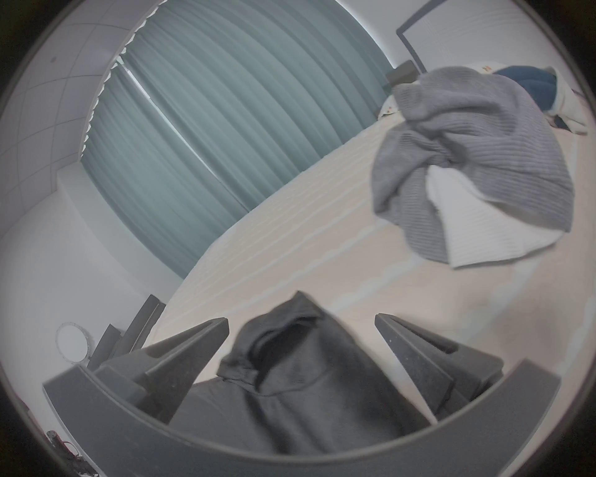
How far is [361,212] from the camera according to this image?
0.237 metres

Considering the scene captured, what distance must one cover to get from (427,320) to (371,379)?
57 millimetres

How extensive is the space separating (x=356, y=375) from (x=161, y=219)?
2214mm

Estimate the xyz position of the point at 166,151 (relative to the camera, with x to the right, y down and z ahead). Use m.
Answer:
(-1.230, -0.825, 1.130)

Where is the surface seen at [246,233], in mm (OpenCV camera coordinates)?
(-206, -21, 634)

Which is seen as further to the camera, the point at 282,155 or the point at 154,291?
the point at 154,291

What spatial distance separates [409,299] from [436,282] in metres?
0.027

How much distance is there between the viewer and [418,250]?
0.411 feet

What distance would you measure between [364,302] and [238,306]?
0.220 m

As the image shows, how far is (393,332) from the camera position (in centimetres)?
6.9

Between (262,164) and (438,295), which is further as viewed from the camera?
(262,164)

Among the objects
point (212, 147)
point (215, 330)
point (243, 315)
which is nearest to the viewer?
point (215, 330)

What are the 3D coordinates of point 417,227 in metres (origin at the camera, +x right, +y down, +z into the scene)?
(0.111, -0.010, 0.127)

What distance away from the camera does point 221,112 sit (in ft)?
3.274

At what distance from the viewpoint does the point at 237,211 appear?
1.474 meters

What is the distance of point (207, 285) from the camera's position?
48.6cm

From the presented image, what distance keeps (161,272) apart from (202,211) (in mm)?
1233

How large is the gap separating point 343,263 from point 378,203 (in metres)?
0.089

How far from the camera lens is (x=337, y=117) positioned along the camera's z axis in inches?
40.43

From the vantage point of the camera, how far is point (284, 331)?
14.7cm

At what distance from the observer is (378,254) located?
0.536ft

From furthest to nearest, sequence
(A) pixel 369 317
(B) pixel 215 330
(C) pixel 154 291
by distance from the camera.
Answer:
1. (C) pixel 154 291
2. (A) pixel 369 317
3. (B) pixel 215 330

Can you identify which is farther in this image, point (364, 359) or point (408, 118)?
point (408, 118)
